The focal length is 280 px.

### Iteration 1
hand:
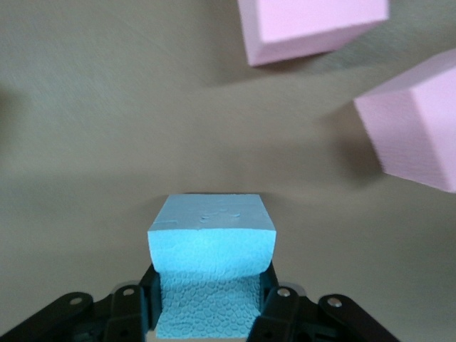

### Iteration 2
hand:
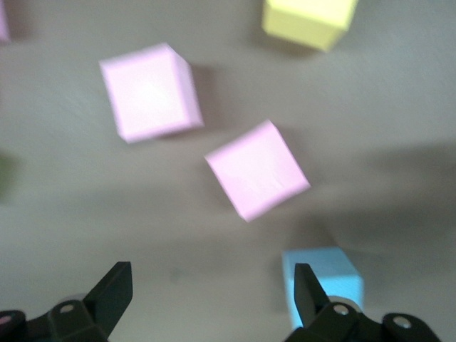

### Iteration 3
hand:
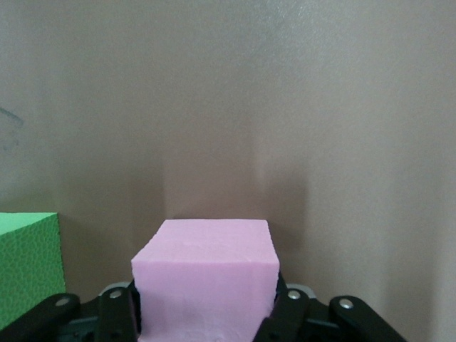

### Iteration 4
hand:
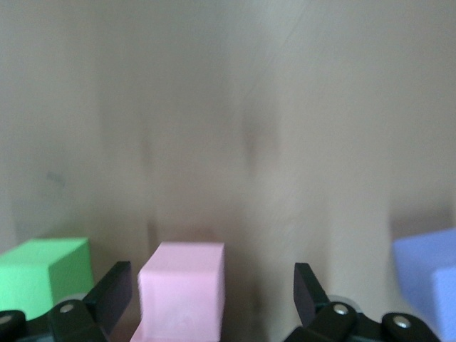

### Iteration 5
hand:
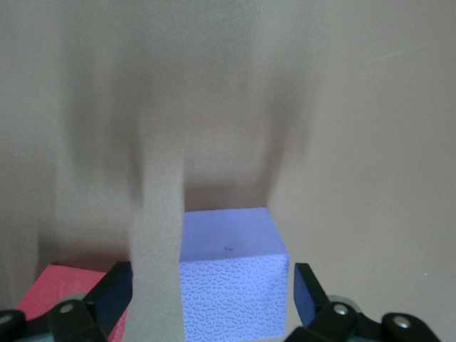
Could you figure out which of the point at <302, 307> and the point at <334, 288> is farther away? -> the point at <334, 288>
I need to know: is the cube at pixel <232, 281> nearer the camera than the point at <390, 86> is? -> yes
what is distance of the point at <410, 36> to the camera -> about 175 mm
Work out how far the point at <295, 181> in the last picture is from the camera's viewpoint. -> about 198 mm
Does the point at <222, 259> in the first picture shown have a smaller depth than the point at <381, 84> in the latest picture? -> yes
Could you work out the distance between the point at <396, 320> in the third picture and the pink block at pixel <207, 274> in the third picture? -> about 137 mm
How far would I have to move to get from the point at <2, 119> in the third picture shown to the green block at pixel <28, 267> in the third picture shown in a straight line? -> about 93 mm
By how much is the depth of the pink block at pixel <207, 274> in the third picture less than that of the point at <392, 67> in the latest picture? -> 67 mm
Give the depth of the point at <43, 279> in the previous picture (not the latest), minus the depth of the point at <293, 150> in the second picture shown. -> -53 mm
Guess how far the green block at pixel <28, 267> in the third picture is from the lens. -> about 155 mm
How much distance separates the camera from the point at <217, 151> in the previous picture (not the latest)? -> about 259 mm
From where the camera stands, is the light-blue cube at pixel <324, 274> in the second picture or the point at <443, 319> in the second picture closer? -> the light-blue cube at pixel <324, 274> in the second picture
